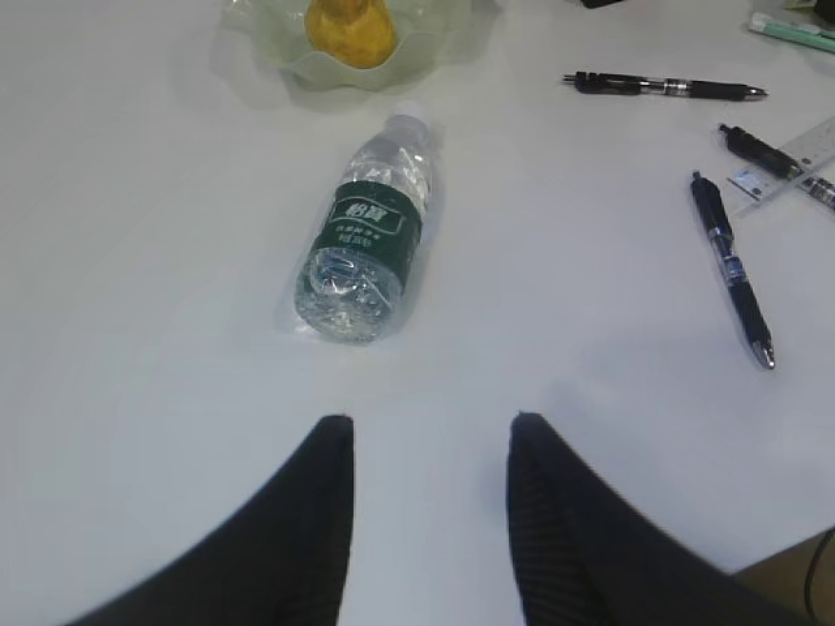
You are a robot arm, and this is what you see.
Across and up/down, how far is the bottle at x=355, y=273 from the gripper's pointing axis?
Left: 3.9 centimeters and down: 4.7 centimeters.
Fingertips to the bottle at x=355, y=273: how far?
Approximately 24.7 centimeters.
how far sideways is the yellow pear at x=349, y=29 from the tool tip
Left: 5.8 centimeters.
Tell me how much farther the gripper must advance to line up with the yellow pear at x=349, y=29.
Approximately 43.4 centimeters.
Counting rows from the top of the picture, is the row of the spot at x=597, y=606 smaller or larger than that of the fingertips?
Larger.
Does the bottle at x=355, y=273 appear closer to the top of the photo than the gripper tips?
Yes.
